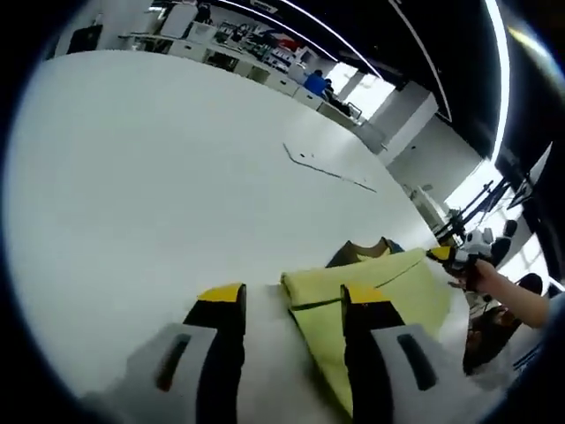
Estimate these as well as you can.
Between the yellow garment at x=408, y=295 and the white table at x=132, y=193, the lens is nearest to the white table.
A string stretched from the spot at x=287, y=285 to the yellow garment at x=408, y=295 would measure 8 in.
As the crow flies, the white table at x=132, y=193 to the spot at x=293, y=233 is 7 in.
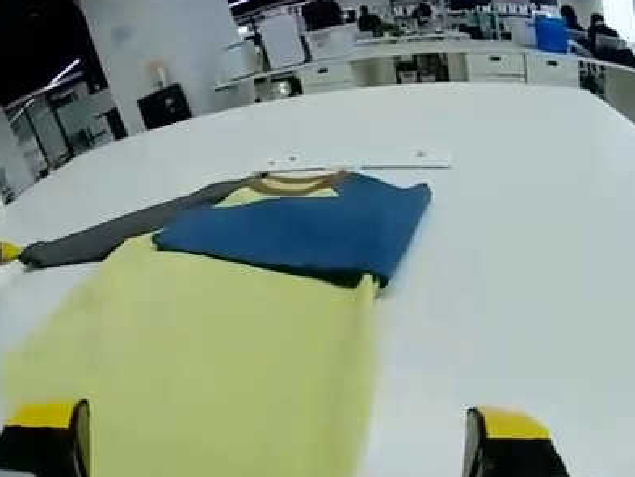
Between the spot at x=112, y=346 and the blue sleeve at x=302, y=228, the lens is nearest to the spot at x=112, y=346.
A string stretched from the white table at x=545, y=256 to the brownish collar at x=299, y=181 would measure 12 in.
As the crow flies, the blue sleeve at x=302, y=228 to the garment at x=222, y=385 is 7 in.
